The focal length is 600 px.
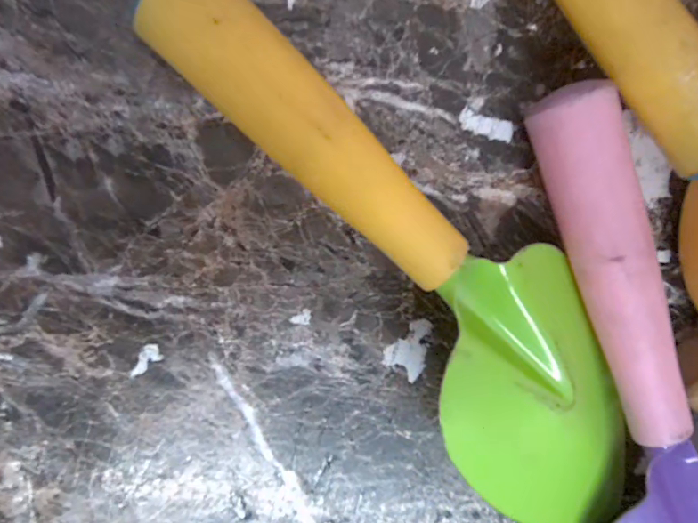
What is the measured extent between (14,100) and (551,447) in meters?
0.18

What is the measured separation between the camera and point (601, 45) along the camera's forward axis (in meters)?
0.17

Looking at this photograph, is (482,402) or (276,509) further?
(276,509)

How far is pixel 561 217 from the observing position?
0.18 m

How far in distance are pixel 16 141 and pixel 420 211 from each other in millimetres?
109

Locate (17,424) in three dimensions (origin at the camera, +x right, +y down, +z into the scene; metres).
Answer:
(-0.094, 0.044, 0.165)

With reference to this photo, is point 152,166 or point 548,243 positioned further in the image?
point 548,243

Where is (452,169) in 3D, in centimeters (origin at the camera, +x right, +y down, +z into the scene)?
(3.1, -2.6, 18.6)

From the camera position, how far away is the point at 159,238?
169mm

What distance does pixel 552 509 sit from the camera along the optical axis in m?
0.19

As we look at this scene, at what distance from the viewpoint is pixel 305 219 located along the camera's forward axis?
0.18 meters

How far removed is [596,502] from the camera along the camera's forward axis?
0.20 metres

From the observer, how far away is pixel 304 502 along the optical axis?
18.6cm

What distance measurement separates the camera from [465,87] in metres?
0.18

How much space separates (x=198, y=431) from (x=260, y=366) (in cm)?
2.6

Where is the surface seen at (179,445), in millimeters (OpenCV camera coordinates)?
(-51, 52, 176)

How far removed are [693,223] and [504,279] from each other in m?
0.07

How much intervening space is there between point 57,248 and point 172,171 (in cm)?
3.7

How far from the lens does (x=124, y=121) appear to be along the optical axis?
0.537ft

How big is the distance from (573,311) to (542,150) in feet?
0.15
